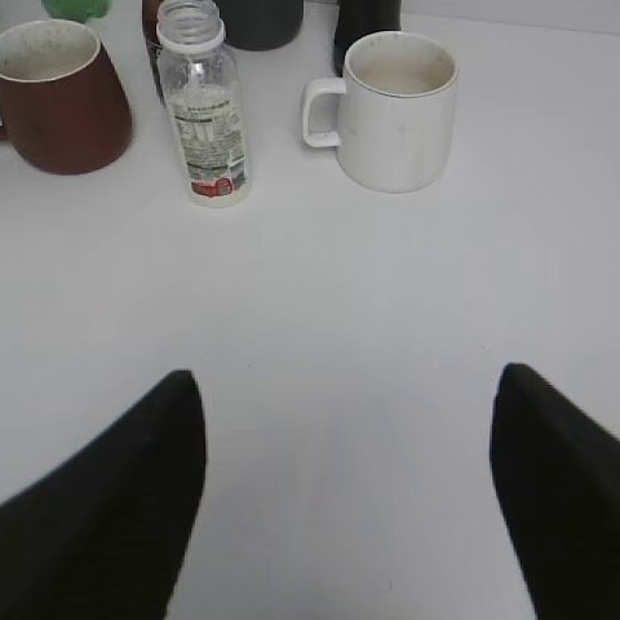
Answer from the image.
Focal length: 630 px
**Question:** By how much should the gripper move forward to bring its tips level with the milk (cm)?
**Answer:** 30.8

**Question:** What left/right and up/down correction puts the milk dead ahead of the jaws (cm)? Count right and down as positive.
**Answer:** -8.7, -1.3

